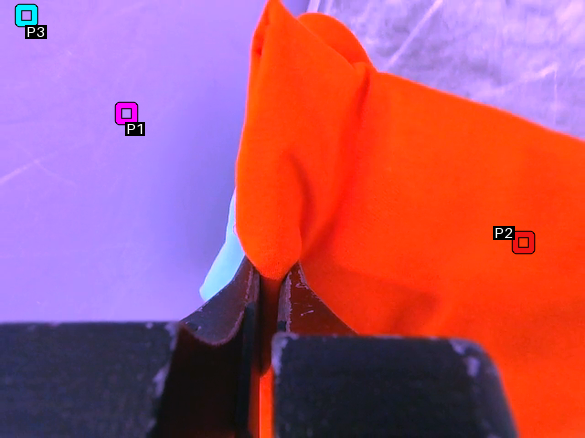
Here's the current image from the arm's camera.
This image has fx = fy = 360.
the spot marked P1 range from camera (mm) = 231
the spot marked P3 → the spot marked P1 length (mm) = 68
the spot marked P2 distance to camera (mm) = 163
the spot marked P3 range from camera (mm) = 176
